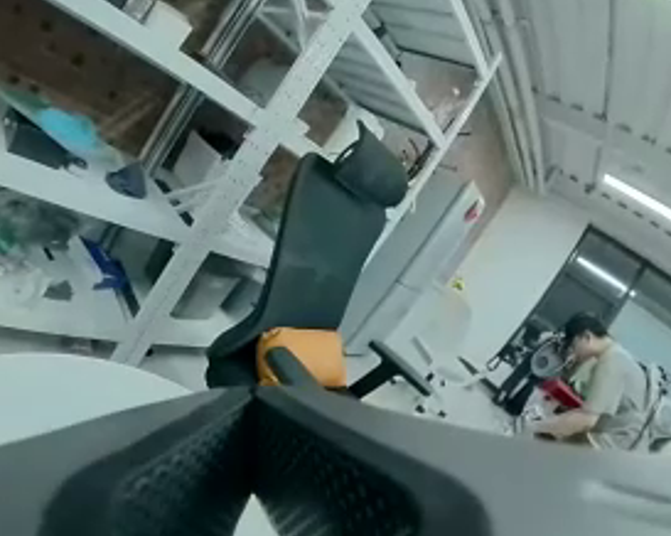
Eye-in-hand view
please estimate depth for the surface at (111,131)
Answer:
119.6 cm
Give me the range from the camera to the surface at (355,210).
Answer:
105.5 cm
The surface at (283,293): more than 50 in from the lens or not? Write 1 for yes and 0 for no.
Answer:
0
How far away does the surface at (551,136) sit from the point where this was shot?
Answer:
370.5 cm
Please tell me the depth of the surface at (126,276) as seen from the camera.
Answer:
131.5 cm
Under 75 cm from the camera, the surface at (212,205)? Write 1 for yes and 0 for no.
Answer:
0
